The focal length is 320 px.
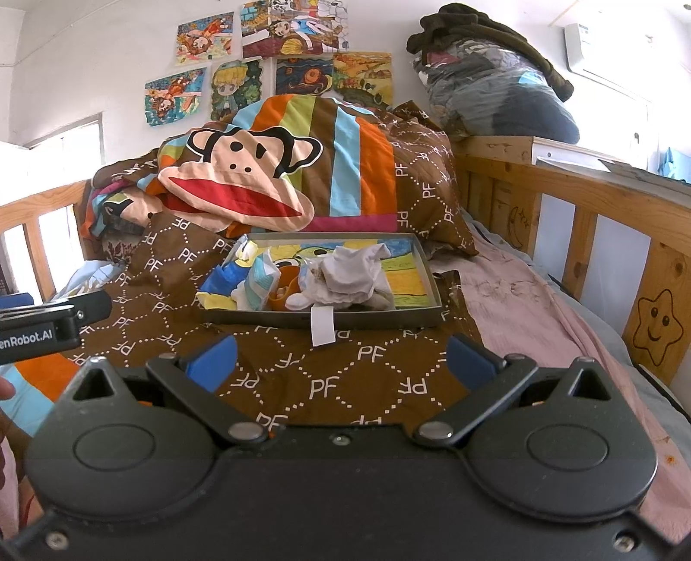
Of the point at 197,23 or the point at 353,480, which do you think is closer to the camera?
the point at 353,480

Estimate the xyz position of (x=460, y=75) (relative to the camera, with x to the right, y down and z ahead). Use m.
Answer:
(0.445, -0.723, 1.028)

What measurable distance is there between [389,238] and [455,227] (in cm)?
15.1

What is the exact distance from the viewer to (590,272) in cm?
46.4

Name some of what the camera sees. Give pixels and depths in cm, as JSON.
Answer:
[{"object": "brown quilt", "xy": [302, 372], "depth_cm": 36.6}, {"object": "white tag", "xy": [322, 328], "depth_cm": 39.2}, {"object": "shallow tray", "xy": [421, 264], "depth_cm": 59.1}]

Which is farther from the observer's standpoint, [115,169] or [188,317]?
[115,169]

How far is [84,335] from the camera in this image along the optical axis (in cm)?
37.5

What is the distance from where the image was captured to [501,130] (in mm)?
952

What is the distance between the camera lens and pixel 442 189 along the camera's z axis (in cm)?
70.3

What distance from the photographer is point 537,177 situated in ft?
2.011

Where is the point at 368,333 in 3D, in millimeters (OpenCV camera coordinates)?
(33, 94, 436)

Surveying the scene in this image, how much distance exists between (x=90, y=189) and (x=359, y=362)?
2.730ft

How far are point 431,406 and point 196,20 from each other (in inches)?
75.40

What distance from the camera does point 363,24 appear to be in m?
1.236

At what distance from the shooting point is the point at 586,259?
474mm

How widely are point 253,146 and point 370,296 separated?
0.484m

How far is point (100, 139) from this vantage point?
1.446 meters

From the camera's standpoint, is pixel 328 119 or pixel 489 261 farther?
pixel 328 119
